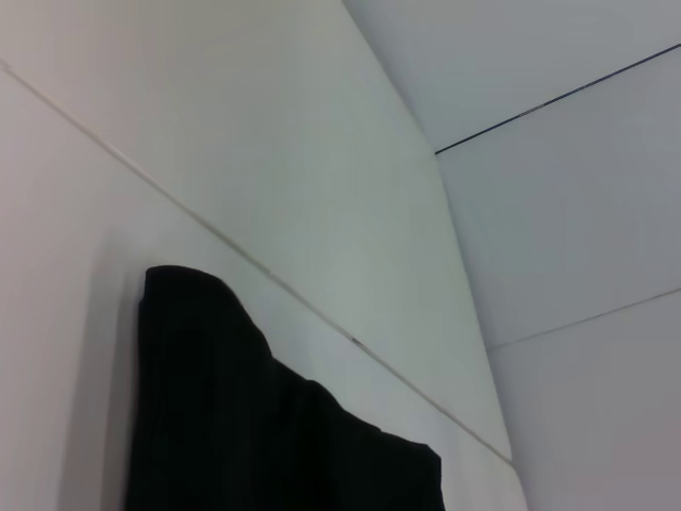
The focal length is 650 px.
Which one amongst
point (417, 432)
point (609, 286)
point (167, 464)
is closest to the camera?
point (167, 464)

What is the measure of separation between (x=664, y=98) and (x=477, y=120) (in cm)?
29.5

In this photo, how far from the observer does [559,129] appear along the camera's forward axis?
1108 millimetres

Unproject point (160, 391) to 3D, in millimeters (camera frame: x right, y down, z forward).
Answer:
(-76, 58, 287)

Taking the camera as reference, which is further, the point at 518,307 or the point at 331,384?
the point at 518,307

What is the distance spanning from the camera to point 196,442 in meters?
0.293

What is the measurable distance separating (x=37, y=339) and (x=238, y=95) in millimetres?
297

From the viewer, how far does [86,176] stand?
30.6 centimetres

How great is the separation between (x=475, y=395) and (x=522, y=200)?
39.7 centimetres

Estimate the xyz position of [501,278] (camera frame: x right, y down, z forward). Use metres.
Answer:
(0.274, 0.030, 1.054)

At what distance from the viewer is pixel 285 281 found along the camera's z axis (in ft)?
1.495

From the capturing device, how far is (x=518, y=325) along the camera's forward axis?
1.010m

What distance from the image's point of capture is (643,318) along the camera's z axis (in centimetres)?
92.6

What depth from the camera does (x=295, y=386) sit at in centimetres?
39.6

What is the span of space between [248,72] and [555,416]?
670 mm

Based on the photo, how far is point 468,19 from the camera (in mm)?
1008

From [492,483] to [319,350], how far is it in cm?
40.3

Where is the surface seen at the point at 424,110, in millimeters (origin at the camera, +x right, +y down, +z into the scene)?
(159, -261, 1134)

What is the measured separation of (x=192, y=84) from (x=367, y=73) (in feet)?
1.749

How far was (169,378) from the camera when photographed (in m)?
0.294

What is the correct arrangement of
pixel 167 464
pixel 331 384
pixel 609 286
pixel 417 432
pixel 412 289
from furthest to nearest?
1. pixel 609 286
2. pixel 412 289
3. pixel 417 432
4. pixel 331 384
5. pixel 167 464

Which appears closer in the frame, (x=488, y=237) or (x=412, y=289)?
(x=412, y=289)

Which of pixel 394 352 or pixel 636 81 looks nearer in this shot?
pixel 394 352
